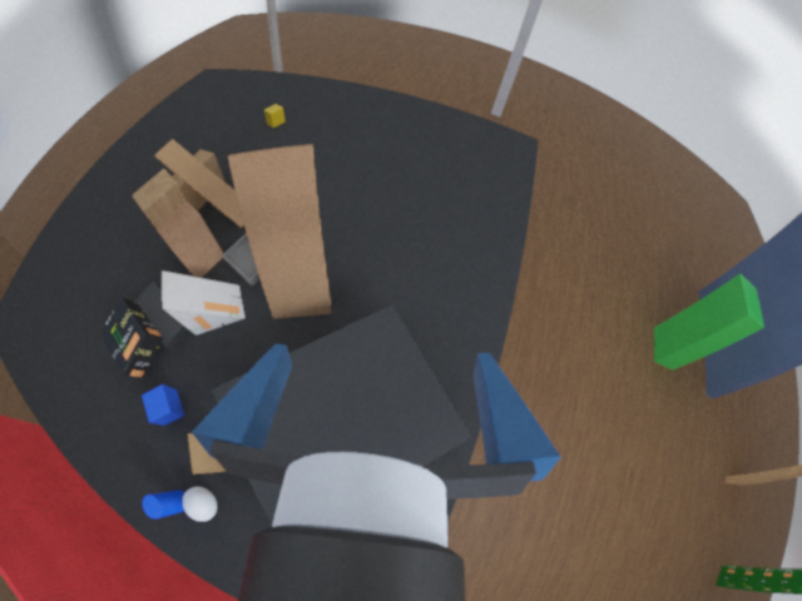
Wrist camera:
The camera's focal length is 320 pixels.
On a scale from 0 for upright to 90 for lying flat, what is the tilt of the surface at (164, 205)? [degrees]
10
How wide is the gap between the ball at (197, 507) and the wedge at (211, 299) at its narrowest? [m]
0.20
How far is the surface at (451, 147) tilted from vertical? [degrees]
90
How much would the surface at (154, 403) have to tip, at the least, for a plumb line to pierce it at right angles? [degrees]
0
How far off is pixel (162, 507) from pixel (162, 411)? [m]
0.12
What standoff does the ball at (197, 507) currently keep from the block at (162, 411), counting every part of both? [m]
0.09
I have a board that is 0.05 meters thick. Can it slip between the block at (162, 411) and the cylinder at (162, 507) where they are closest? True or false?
true
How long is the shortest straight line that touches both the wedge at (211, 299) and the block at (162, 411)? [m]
0.08
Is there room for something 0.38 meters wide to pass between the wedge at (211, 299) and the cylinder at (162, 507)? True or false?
false
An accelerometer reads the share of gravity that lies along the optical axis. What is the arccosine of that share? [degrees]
26
